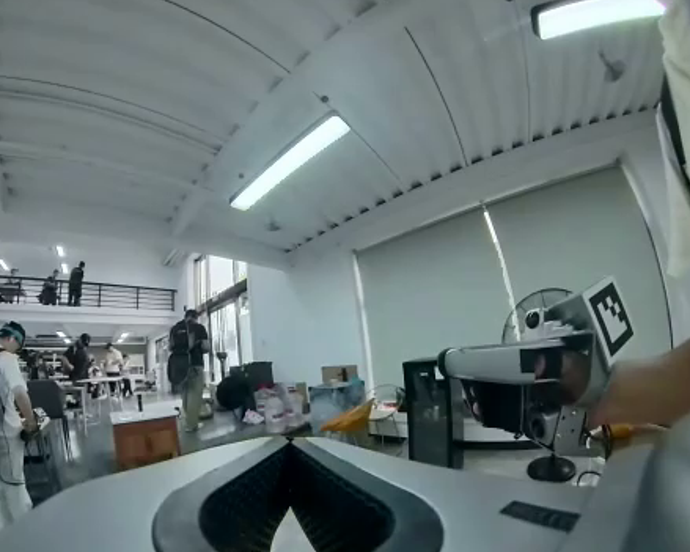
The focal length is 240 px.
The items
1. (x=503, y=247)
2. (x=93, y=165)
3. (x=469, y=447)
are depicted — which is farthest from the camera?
(x=503, y=247)

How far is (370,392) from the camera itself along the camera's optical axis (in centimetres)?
296.6

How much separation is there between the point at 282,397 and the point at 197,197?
110.12 inches

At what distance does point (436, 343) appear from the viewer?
2738 millimetres

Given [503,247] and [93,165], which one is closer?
[93,165]

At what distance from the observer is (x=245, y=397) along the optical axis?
116.31 inches

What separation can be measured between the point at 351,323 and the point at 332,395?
3.499 feet

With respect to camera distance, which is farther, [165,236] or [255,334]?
[255,334]

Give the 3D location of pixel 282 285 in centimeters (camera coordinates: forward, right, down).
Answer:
(407.1, -109.8, 15.2)

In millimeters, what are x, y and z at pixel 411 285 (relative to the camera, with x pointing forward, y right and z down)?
(3038, 834, 108)

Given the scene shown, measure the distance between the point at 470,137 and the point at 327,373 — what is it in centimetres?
327.7

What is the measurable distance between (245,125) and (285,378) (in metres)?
3.628

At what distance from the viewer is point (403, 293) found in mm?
3077

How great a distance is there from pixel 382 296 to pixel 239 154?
235.5cm

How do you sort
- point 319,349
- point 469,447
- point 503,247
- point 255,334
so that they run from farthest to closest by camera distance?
point 255,334
point 319,349
point 503,247
point 469,447

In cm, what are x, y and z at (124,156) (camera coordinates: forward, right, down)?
(137.4, -172.7, -109.8)

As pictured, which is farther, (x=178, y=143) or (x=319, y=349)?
(x=319, y=349)

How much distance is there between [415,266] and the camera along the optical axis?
3.055 metres

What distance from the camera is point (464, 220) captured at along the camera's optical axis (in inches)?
111.24

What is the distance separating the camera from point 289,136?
1.826 metres

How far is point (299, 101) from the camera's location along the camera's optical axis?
1.537 meters

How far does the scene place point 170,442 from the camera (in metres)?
1.452

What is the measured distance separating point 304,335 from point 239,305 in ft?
7.945
